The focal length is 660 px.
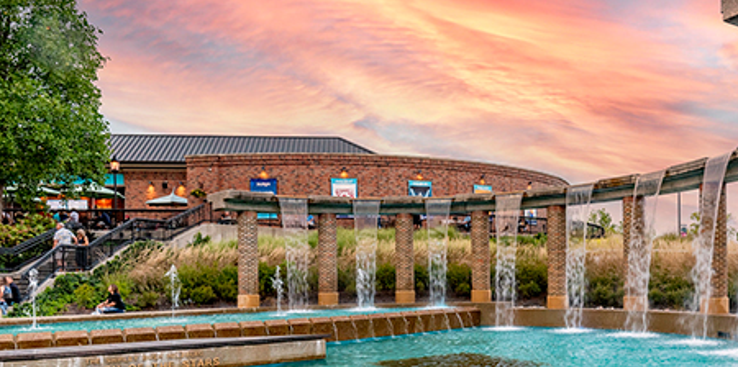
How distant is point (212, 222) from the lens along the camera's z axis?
38.4 metres

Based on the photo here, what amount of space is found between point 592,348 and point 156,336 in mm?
9806

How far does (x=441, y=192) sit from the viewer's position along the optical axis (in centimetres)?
4733

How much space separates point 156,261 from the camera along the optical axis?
87.3ft

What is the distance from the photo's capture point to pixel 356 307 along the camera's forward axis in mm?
24832

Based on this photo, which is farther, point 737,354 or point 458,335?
point 458,335

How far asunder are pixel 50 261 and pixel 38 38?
37.5ft

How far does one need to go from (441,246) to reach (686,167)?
1373cm

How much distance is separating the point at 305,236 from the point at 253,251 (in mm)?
7639

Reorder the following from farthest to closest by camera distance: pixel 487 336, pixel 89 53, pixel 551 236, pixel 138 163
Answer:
pixel 138 163 → pixel 89 53 → pixel 551 236 → pixel 487 336

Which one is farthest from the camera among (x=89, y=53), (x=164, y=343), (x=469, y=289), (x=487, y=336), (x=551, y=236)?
(x=89, y=53)

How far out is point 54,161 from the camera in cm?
3034

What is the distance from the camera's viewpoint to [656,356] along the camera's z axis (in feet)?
44.8

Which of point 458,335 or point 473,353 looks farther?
point 458,335

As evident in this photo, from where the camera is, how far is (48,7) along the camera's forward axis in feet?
106

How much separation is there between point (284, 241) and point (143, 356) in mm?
18822

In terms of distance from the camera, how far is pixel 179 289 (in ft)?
82.8

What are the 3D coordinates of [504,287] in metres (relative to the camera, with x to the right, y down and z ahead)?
(5.62, 4.32, 26.92)

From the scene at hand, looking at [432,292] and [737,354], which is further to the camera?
[432,292]

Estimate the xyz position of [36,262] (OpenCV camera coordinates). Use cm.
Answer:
(-1190, 288, 2512)

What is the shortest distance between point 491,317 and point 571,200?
499 centimetres

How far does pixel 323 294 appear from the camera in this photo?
84.8 ft

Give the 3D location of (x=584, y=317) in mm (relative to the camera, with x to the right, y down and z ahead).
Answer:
(6840, 4244, 20348)
